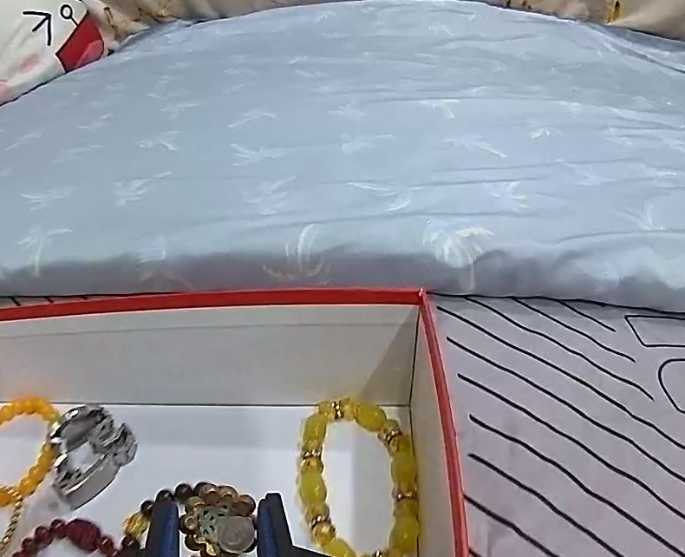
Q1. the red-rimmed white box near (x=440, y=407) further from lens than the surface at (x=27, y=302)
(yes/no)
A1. no

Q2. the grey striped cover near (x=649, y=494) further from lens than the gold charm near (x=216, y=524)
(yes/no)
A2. yes

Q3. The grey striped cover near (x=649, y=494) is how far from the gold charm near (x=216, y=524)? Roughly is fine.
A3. ~19 cm

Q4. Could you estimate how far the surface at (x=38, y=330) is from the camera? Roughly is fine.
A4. Depth: 22 cm.

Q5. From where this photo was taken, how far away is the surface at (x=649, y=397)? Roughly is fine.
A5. Estimated at 24 cm.

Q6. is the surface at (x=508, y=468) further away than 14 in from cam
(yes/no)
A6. no

